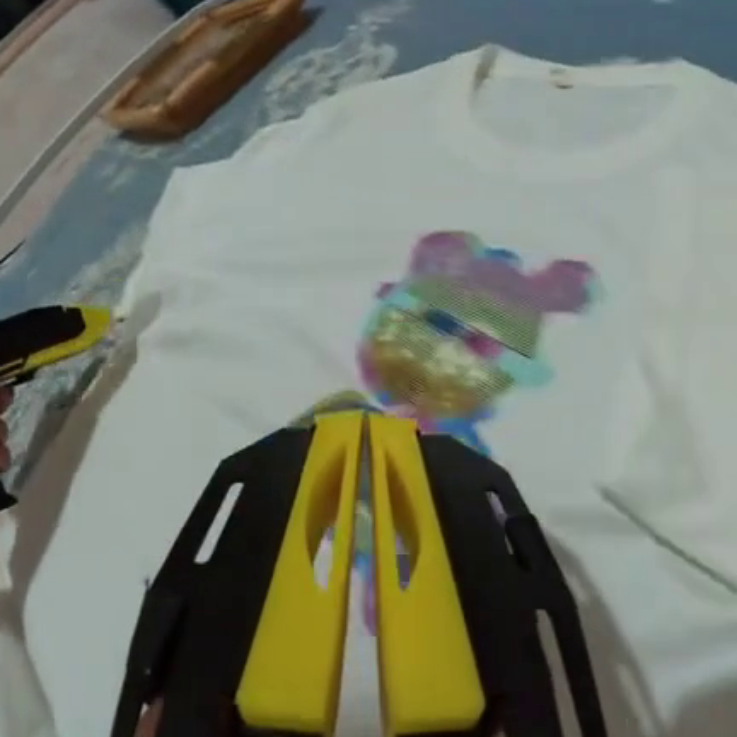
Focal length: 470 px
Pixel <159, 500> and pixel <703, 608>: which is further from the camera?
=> pixel <159, 500>
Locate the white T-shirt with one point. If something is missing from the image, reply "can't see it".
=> <630, 282>
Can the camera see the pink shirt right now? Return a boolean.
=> false
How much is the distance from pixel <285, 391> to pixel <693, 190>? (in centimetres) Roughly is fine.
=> 32
